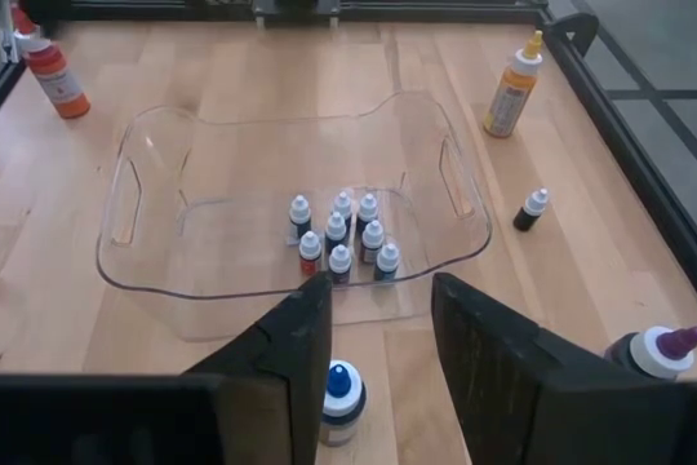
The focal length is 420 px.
[request] What is the current distance between the fingertips and the blue-capped bottle at column 340, row 394?
[reply] My estimate: 14.1 cm.
